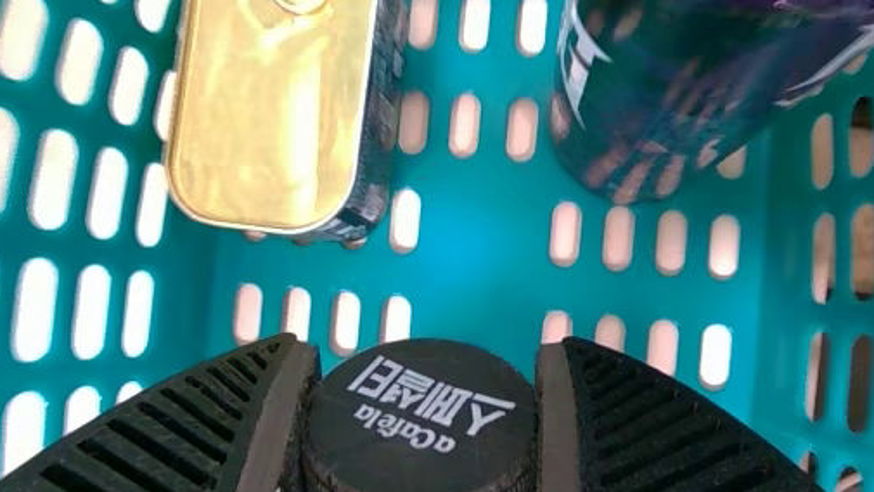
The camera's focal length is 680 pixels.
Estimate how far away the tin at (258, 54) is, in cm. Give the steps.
Physical size ≈ 6.7 cm
Edges: (181, 45), (400, 73)
Size in pixels = √((400 - 181)² + (73 - 45)²) = 221 px
Distance from the camera = focal length × physical size / size in pixels = 680 × 6.7 / 221 = 20.6 cm
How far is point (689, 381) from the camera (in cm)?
23.1
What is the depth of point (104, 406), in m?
0.20
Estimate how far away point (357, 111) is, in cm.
18.9
